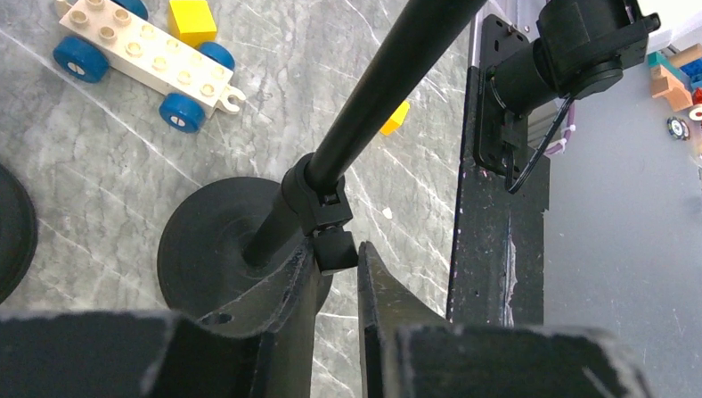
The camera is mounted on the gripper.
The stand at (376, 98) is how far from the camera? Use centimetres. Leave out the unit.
9.5
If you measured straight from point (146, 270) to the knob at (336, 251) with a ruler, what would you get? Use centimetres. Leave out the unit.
16.4
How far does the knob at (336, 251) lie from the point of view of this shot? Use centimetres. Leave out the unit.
13.3
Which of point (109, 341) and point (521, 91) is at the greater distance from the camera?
point (521, 91)
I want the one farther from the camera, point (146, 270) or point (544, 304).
point (544, 304)
